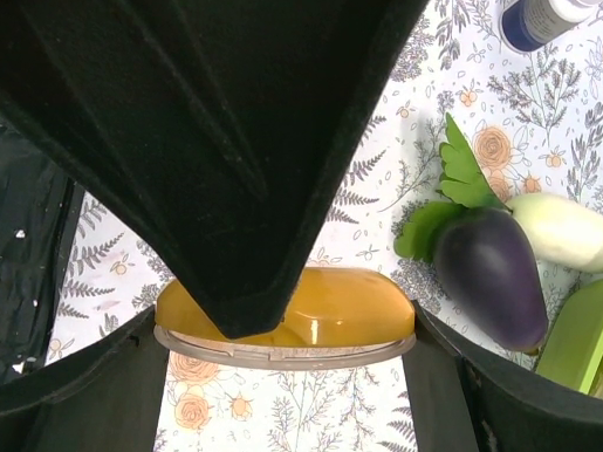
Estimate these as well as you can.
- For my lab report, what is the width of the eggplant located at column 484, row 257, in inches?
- Around 2.7 inches
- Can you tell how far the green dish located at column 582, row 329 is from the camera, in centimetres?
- Around 38.3 centimetres
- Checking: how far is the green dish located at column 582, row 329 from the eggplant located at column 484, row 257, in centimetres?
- Around 12.1 centimetres
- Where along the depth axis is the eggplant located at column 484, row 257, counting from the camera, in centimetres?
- Around 34.7 centimetres
